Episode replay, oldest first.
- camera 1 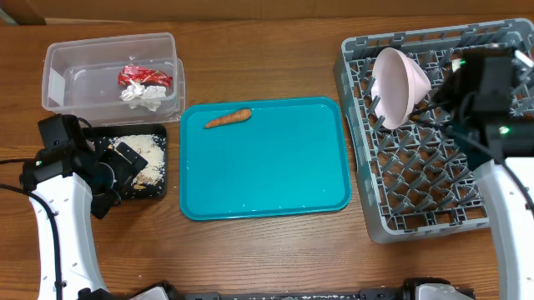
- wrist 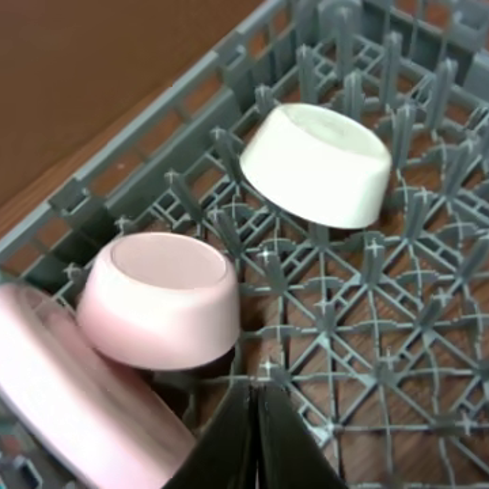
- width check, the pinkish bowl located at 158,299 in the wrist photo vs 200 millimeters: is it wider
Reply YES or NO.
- NO
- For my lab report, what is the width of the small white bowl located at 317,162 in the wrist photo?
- Around 103 millimeters, I'd say.
